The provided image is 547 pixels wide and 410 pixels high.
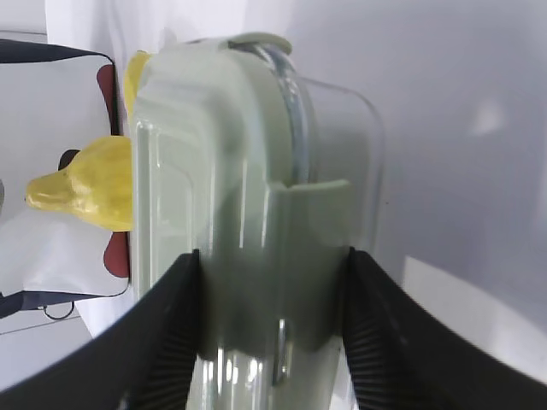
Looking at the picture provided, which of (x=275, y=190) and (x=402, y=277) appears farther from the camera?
(x=402, y=277)

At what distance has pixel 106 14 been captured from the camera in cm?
42.0

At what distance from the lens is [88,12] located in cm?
48.6

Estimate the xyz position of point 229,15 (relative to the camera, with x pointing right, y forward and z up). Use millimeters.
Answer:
(-23, 214, 88)

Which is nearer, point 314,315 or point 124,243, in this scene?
point 314,315

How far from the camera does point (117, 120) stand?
424 mm

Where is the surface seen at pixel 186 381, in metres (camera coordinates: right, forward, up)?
(-0.020, 0.095, -0.043)

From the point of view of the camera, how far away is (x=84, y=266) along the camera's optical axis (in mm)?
415

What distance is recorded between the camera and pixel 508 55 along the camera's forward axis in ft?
0.330

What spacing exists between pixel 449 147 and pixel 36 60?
0.397 metres

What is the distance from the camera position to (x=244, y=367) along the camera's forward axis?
10.5 centimetres

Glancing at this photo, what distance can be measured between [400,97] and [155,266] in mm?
100

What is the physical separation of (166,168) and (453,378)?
101 mm

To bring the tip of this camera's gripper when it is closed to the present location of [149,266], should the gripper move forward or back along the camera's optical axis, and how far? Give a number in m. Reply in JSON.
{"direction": "forward", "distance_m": 0.034}

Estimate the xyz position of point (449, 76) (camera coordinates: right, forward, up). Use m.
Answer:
(0.047, 0.114, 0.031)

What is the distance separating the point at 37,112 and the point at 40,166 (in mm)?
49

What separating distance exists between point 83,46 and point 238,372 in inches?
21.01

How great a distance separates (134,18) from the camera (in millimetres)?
343

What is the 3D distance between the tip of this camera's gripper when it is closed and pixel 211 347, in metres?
0.025

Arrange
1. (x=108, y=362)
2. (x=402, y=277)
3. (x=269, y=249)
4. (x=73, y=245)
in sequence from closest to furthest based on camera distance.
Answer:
(x=108, y=362) < (x=269, y=249) < (x=402, y=277) < (x=73, y=245)

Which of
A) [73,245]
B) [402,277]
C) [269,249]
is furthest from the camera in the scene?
[73,245]

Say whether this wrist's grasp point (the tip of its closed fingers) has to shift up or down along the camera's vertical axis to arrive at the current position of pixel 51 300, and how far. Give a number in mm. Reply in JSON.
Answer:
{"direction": "down", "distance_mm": 86}

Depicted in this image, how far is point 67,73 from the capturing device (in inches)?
15.70

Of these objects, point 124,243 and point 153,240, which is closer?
point 153,240

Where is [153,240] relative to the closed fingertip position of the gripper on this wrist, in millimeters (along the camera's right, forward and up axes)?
(-42, 29, 7)

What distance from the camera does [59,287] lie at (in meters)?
0.412

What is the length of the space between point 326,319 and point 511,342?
0.157ft
